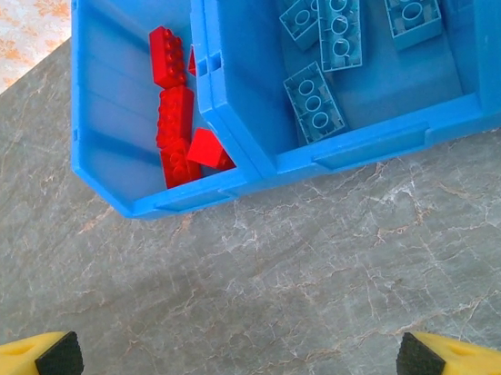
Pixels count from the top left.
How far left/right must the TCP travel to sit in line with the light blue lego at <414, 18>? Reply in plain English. Close to 125 mm to the right.
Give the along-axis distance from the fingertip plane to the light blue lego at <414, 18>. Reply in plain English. About 216 mm along the axis.
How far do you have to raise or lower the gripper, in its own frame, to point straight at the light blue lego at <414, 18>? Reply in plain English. You'd move 89 mm up.
